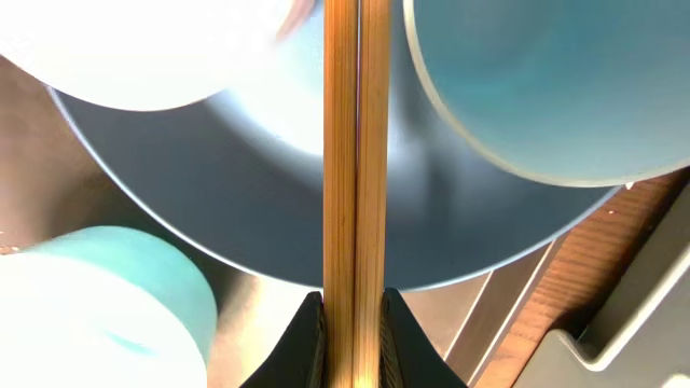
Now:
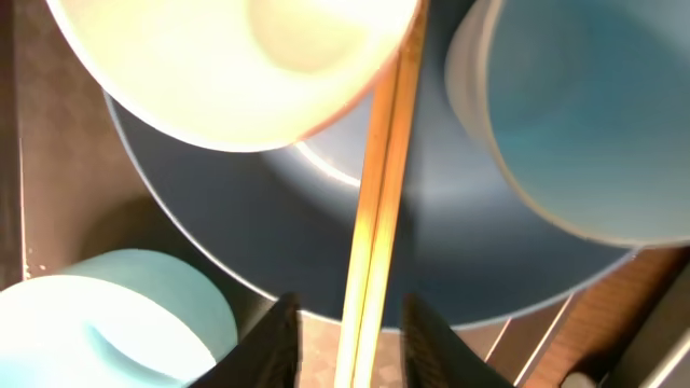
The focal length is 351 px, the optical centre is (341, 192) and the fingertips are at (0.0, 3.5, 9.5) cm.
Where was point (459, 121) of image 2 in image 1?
[419, 78]
